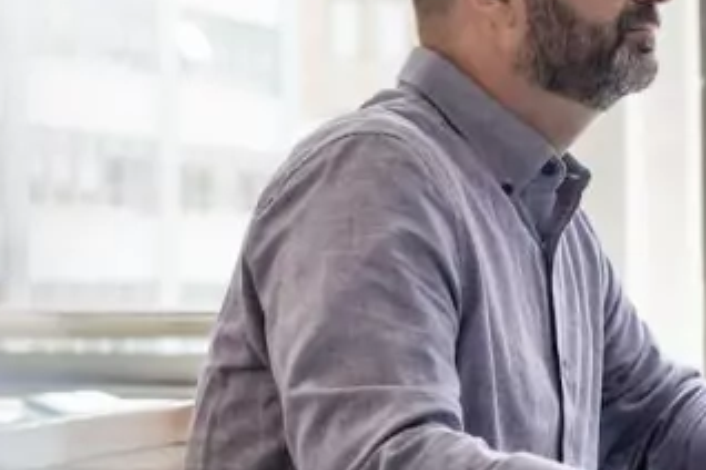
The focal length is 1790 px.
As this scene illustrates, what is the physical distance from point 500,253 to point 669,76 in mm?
1041

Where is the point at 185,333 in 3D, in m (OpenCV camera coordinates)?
(-0.25, 0.15, 2.72)

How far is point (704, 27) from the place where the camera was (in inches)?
101

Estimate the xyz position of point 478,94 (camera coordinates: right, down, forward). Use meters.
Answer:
(0.12, -0.13, 1.65)

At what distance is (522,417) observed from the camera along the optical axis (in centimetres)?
151

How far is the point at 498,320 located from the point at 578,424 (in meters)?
0.20

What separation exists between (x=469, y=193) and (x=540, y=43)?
250 millimetres

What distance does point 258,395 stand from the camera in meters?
1.47

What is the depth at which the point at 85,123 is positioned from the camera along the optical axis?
188 centimetres

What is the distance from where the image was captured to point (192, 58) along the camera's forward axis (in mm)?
2814

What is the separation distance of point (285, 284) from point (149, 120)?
1302mm

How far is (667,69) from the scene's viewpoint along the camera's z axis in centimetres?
249

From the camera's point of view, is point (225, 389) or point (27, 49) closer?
point (27, 49)

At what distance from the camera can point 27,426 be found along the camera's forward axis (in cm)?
129

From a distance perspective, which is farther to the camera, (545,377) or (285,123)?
(285,123)

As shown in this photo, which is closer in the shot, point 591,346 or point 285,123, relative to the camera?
point 591,346

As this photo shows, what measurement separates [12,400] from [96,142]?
894 mm

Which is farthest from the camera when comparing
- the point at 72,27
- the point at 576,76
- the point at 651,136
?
the point at 651,136

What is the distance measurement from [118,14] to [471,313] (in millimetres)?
532

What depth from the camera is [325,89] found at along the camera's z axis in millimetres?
2763

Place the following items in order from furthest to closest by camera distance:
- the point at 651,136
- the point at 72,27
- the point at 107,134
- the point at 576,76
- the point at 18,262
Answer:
the point at 651,136 → the point at 107,134 → the point at 576,76 → the point at 72,27 → the point at 18,262

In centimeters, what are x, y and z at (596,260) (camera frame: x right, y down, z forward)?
(25, 3, 184)

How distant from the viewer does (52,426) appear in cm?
143
